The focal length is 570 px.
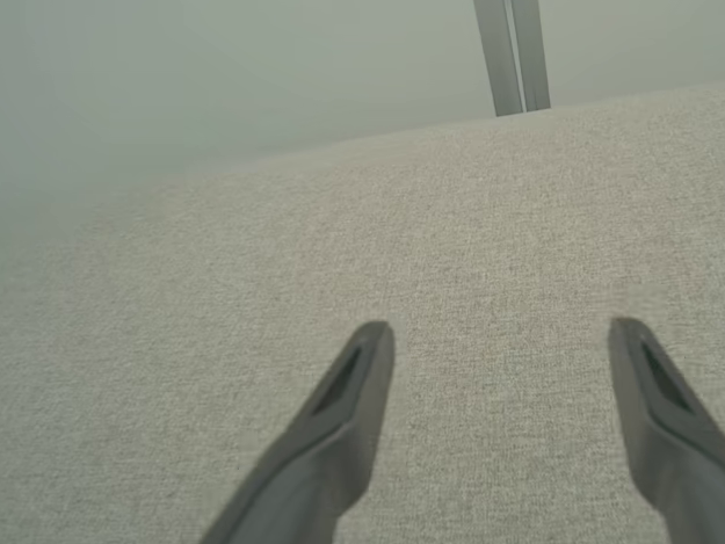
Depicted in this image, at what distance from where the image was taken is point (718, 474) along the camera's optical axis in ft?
0.218

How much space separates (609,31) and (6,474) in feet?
2.306

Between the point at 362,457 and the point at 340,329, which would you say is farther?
the point at 340,329

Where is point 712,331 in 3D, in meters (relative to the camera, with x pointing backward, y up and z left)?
(-0.207, -0.024, -0.139)

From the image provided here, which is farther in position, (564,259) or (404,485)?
(564,259)

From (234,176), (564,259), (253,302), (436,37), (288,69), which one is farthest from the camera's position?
(288,69)

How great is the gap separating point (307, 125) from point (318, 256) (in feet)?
1.763

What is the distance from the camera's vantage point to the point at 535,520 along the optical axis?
0.181 m

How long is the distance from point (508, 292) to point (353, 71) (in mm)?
587

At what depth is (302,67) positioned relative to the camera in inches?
31.09

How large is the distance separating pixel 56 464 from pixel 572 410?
22.7 cm

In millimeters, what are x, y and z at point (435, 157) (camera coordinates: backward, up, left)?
(-412, 83, -53)

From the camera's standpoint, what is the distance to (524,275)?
0.878ft

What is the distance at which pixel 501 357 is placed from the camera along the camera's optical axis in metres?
0.235

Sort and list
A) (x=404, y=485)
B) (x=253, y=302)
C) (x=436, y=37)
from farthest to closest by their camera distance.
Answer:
(x=436, y=37), (x=253, y=302), (x=404, y=485)

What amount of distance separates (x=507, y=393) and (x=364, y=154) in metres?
0.282

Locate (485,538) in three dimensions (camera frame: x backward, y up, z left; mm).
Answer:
(-183, -89, -40)

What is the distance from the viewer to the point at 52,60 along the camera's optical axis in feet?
2.870

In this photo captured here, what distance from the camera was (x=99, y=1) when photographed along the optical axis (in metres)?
0.808

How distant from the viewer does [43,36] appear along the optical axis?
0.857 meters

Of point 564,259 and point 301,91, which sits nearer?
point 564,259

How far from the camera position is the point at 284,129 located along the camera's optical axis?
2.793 feet

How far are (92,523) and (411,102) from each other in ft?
2.133
